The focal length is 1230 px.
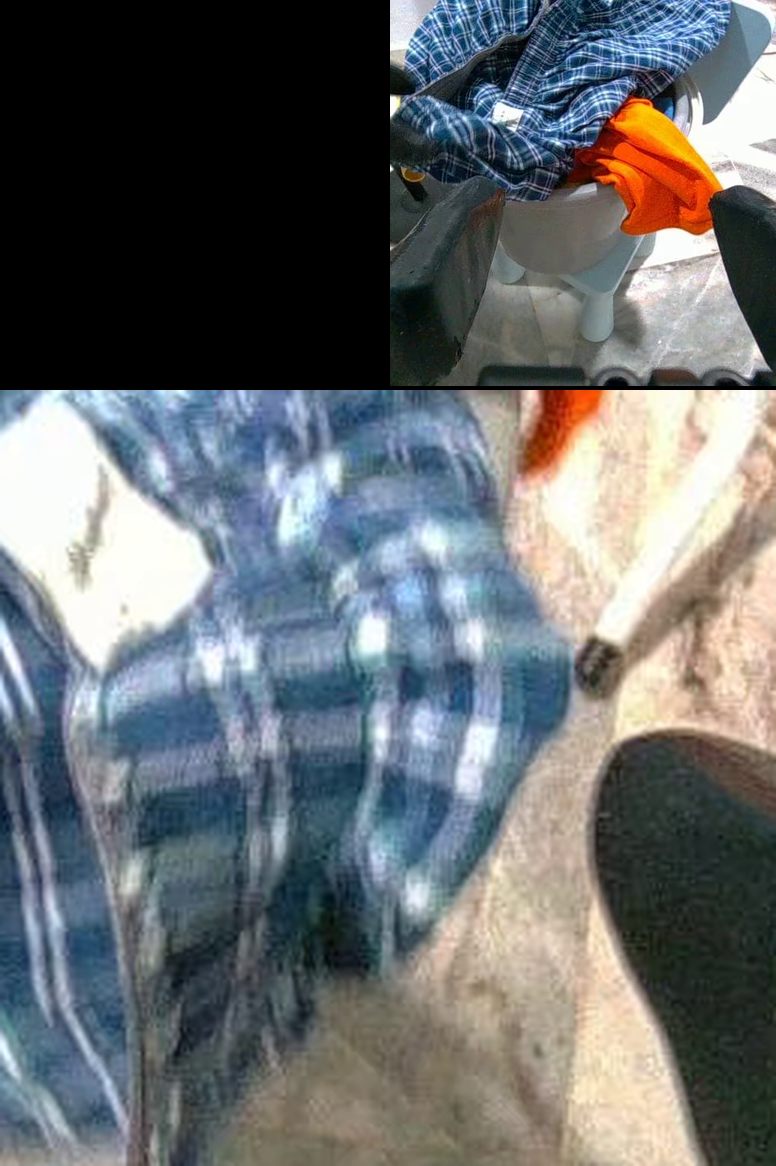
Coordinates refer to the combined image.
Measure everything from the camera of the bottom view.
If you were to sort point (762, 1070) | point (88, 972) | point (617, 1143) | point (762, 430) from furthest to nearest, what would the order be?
point (762, 430) → point (617, 1143) → point (88, 972) → point (762, 1070)

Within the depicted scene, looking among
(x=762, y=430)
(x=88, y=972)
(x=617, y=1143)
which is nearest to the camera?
(x=88, y=972)

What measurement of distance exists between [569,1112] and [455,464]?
67.0 centimetres

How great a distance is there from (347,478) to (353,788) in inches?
1.87

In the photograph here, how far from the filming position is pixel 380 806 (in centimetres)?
18.8

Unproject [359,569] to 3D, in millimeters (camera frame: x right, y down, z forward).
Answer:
(-4, -31, 181)

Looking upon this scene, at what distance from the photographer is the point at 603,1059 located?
0.82 m

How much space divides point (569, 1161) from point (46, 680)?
0.69 m

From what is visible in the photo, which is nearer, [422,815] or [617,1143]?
[422,815]

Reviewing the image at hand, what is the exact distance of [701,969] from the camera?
0.293ft

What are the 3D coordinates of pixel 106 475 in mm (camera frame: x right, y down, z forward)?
(-43, -46, 181)

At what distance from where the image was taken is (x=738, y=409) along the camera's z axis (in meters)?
0.99

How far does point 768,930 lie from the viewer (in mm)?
81

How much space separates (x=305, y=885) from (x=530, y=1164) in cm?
64.7

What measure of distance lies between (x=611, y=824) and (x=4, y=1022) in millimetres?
103

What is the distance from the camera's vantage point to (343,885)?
0.19 meters

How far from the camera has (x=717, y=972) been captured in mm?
87

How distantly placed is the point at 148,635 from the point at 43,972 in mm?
51

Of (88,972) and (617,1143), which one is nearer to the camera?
(88,972)

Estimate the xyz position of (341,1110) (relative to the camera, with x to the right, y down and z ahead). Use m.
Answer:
(-0.031, 0.203, 0.776)

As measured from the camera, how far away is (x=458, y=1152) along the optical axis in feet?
2.56

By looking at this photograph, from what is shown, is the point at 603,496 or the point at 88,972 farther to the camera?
the point at 603,496

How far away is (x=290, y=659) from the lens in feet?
0.58
